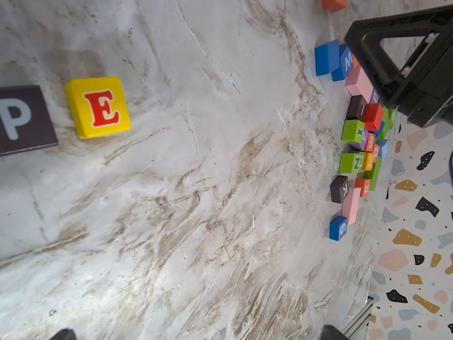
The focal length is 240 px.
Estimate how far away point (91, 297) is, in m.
0.177
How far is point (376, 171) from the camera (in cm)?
44.7
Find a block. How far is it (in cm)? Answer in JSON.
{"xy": [96, 99], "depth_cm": 13.6}
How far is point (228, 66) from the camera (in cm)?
21.1
